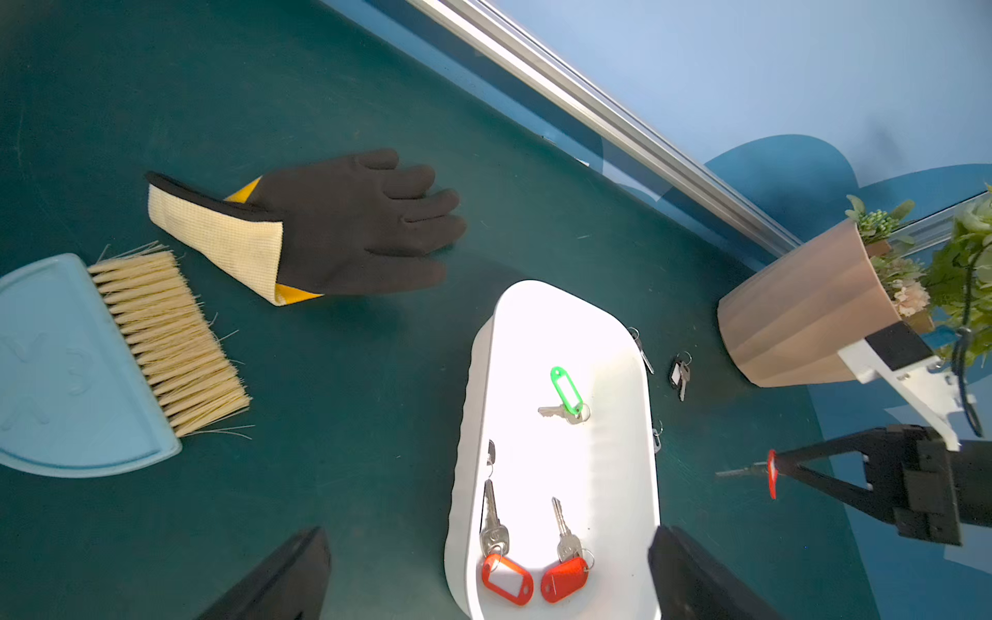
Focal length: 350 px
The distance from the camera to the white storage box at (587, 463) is 312 millimetres.
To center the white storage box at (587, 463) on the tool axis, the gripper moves 87 millimetres to the right and 154 millimetres down.
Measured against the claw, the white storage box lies right.
